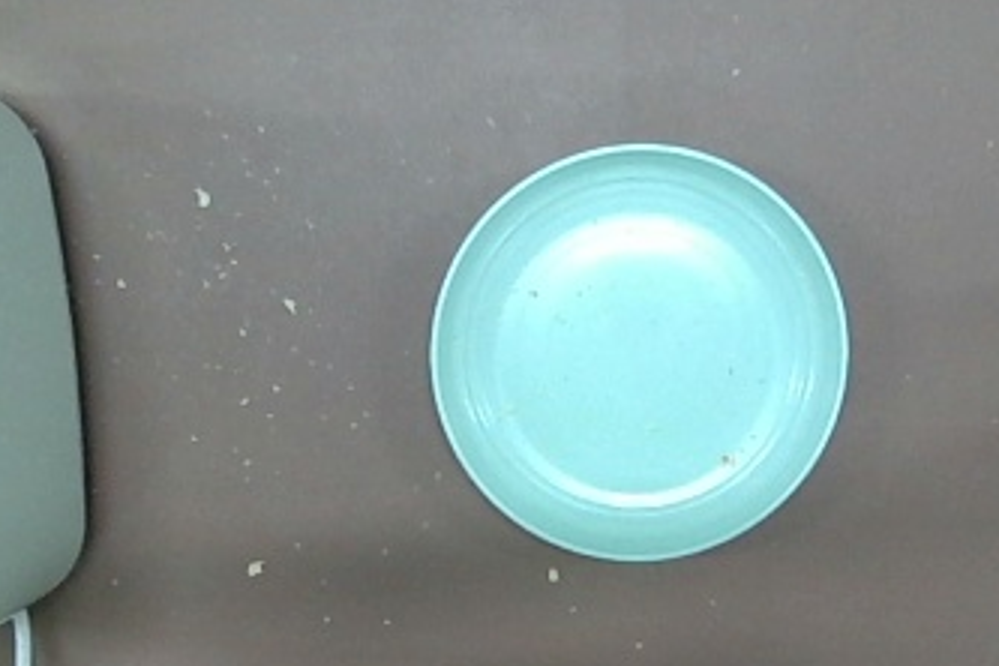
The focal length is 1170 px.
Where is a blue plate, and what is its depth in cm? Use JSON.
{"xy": [640, 349], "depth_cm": 57.0}
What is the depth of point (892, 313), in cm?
57.2
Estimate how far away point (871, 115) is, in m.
0.557
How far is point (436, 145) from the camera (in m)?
0.557
